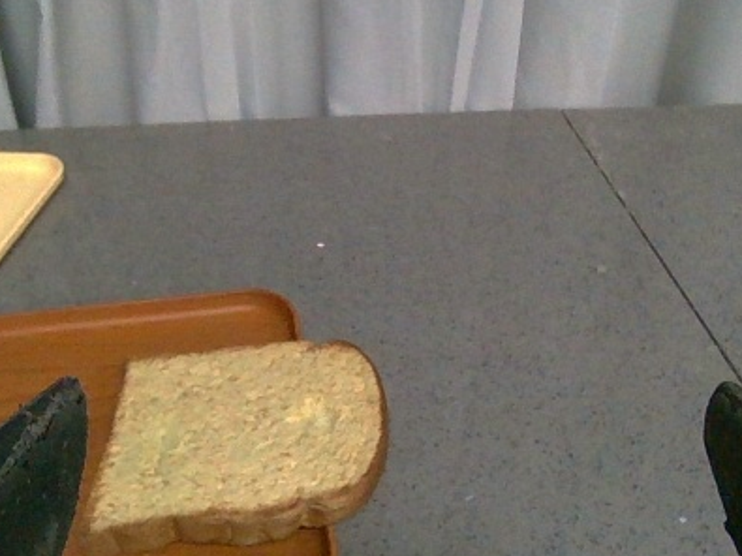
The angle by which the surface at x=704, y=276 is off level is 0°.
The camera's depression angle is 37°.
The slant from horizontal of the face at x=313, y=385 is 8°.
